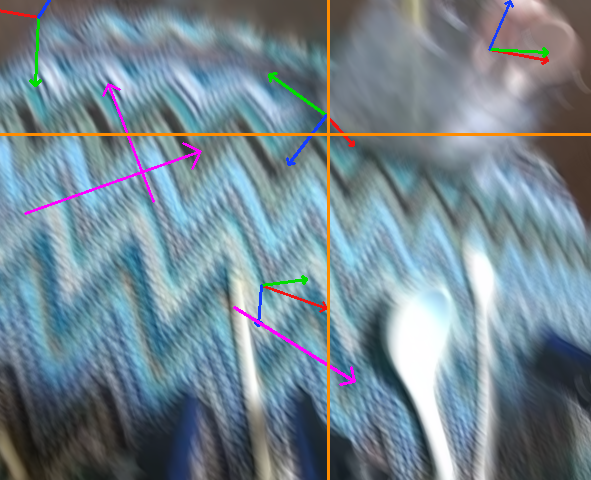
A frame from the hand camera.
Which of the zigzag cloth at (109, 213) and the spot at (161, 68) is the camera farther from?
The spot at (161, 68), I'd say.
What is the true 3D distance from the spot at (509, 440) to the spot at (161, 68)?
They're about 0.327 meters apart.
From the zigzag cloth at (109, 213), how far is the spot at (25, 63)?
They're about 0.150 meters apart.
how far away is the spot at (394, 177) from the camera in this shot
The camera is 0.232 meters from the spot at (394, 177).
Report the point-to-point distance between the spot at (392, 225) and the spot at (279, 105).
~0.103 meters
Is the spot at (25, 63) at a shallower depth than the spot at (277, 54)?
yes
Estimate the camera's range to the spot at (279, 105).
The depth is 0.226 meters.
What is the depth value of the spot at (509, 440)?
The spot at (509, 440) sits about 0.177 meters away.
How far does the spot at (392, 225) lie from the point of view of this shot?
Its depth is about 0.211 meters.
